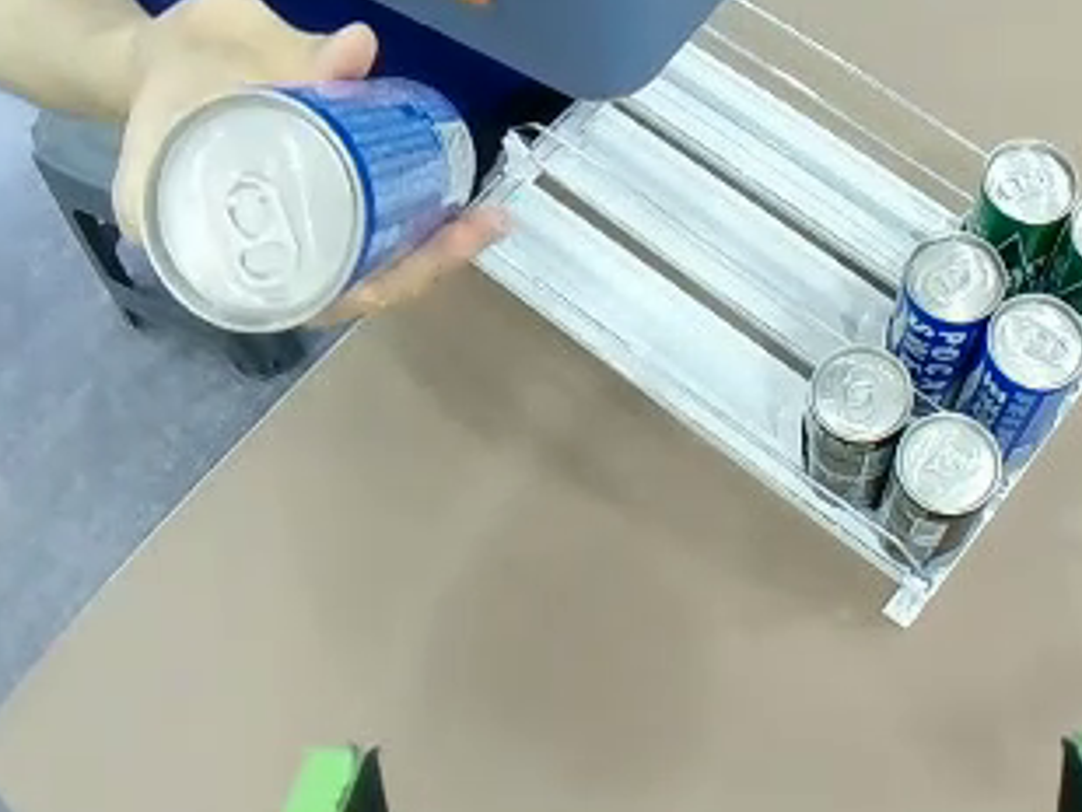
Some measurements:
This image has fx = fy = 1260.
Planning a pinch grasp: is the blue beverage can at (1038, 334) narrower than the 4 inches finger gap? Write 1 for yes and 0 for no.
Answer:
1
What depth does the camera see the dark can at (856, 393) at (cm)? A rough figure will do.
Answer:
Close to 61 centimeters.
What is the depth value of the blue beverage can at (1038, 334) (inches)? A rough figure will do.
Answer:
Depth: 24 inches.
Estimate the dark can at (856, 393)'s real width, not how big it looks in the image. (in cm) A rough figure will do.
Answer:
4 centimeters or so.
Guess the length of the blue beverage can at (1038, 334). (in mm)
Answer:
Roughly 76 millimeters.
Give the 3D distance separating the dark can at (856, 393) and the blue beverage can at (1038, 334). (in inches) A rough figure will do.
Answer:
Somewhere around 4 inches.
